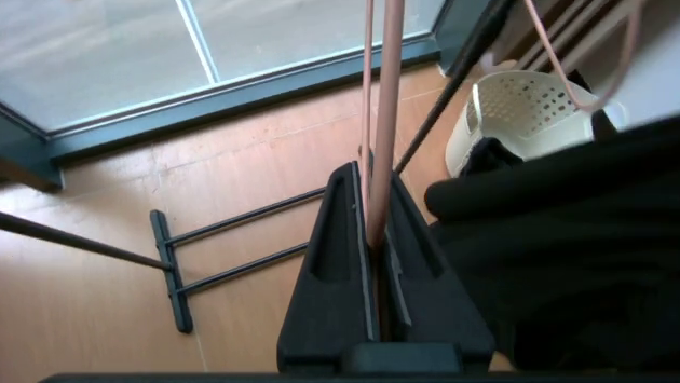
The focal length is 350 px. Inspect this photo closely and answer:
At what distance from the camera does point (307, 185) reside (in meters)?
1.266

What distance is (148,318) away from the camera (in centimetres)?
108.1

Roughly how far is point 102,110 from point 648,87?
6.295 ft

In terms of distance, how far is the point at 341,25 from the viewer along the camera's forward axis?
4.160ft

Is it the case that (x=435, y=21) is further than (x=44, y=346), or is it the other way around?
(x=435, y=21)

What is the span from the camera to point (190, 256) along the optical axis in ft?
3.774

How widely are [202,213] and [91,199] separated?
1.264 ft

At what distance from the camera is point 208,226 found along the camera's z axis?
1.176 meters

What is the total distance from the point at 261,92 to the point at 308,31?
10.90 inches

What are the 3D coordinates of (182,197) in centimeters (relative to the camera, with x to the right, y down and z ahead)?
(-54.5, 2.3, 121.3)

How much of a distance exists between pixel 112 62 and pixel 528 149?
1449 millimetres

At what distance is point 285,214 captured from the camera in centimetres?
122.4

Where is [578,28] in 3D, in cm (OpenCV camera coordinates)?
(78.7, -53.9, 115.6)

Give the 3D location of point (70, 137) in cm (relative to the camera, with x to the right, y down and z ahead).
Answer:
(-93.3, -18.7, 120.2)

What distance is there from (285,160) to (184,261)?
48.7 cm

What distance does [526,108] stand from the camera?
1.277 meters

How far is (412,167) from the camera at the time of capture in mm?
1336

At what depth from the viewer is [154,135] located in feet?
4.147

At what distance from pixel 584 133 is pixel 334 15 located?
2.989ft

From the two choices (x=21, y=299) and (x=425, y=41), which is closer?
(x=21, y=299)
